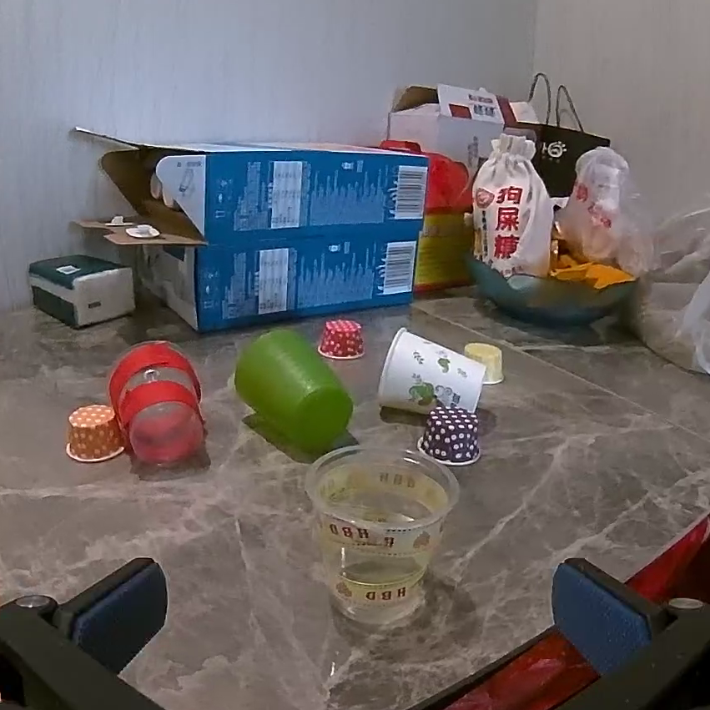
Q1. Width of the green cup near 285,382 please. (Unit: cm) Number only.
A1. 6.4

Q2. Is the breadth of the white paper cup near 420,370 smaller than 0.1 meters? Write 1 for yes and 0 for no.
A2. 1

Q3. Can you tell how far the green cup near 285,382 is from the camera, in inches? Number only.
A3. 17.8

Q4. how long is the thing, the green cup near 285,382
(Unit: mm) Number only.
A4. 100

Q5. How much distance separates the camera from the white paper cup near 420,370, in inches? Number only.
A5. 19.5

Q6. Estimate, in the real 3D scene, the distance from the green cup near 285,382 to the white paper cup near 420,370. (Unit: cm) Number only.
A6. 11.2

